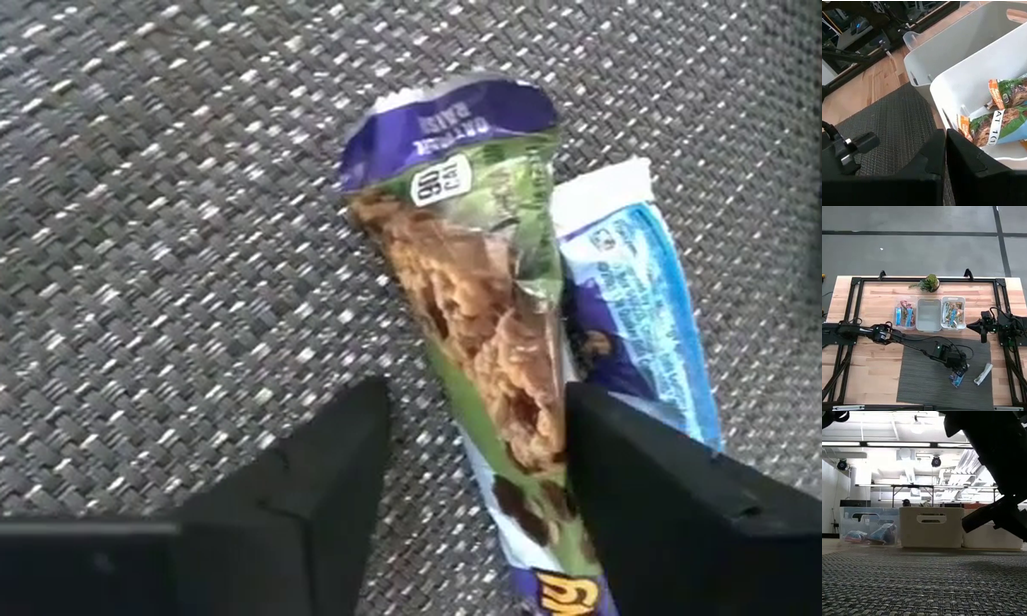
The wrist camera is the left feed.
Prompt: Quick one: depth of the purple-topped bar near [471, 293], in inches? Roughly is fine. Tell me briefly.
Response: Looking through the camera, the purple-topped bar near [471, 293] is about 3 in away.

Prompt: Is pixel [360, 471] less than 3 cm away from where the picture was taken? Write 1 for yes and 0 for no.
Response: 0

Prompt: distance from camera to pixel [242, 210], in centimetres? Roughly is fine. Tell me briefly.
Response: Relative to the camera, pixel [242, 210] sits at a depth of 9 cm.

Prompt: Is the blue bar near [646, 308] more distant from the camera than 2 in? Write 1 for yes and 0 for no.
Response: 1

